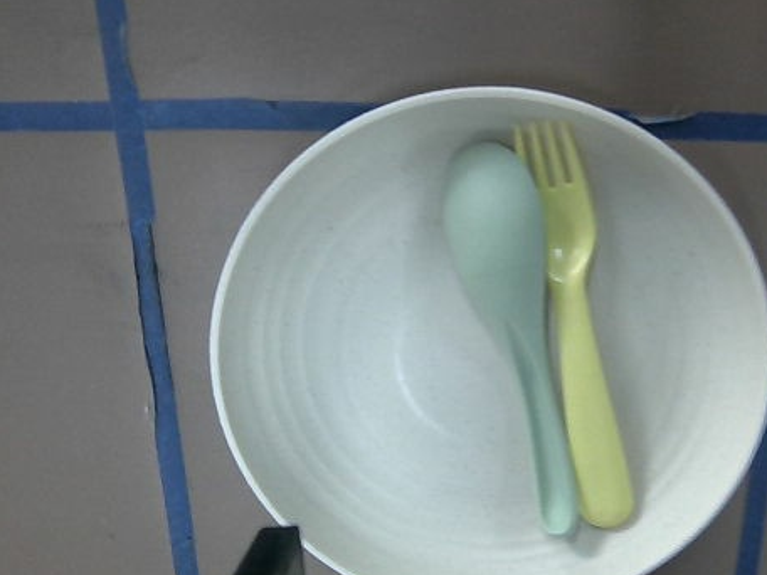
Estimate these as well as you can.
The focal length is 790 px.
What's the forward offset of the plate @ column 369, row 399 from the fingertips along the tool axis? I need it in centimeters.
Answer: 14.7cm
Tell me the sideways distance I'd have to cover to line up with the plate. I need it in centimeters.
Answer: left 5.9cm
